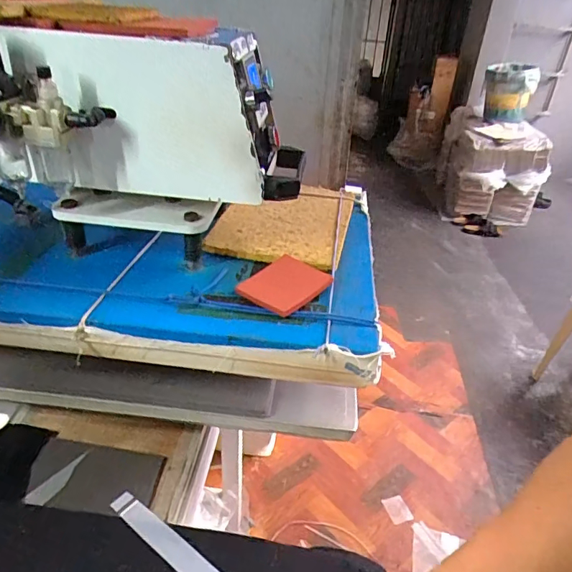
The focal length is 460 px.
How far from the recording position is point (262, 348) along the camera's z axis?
1.566 ft

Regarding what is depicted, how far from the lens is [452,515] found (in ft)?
4.714

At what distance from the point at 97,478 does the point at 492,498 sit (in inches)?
54.62

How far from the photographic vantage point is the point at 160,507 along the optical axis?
1.770 feet

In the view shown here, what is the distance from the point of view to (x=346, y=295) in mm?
537

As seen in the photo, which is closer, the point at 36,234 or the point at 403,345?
the point at 36,234

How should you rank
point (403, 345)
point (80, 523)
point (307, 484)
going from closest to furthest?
point (80, 523), point (307, 484), point (403, 345)

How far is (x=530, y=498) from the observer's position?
321 mm

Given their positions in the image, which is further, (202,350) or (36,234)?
(36,234)

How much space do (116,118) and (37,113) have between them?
0.242 feet

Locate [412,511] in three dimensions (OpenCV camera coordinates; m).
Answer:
(0.392, 0.700, 1.435)

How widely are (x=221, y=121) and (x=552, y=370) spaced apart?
7.988ft

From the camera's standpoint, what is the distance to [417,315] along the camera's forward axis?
8.019 ft

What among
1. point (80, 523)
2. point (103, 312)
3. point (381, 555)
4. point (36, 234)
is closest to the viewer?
point (80, 523)

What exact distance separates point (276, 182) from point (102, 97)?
19.9 cm

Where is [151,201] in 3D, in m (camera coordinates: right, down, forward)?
(-0.161, -0.101, 0.551)

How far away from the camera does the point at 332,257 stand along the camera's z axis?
60.8 cm

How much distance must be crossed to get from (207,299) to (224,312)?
0.029 metres

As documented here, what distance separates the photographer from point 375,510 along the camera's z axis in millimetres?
1432

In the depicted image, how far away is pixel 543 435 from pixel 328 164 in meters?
1.306

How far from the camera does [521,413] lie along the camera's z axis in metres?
1.853

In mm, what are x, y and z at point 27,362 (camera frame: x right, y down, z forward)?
(-325, 96, 581)

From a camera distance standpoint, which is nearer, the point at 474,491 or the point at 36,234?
the point at 36,234
